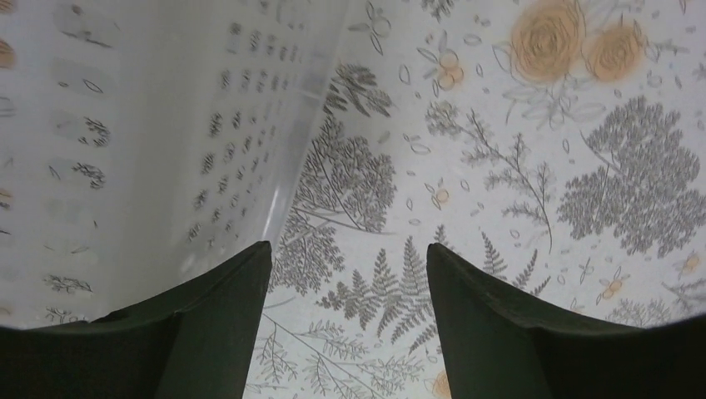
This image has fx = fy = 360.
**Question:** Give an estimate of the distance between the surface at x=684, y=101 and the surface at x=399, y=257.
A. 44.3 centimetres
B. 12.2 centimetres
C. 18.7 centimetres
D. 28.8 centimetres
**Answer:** C.

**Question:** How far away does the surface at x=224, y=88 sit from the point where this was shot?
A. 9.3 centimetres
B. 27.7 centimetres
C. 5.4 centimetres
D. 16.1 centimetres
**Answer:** D.

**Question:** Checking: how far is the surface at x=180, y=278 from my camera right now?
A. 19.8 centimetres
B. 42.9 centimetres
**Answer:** A.

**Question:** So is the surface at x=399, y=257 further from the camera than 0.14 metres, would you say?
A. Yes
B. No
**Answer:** A.

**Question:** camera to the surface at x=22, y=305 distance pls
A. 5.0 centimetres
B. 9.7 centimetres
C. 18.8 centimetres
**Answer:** C.

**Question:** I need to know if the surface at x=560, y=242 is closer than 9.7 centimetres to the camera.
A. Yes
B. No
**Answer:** B.

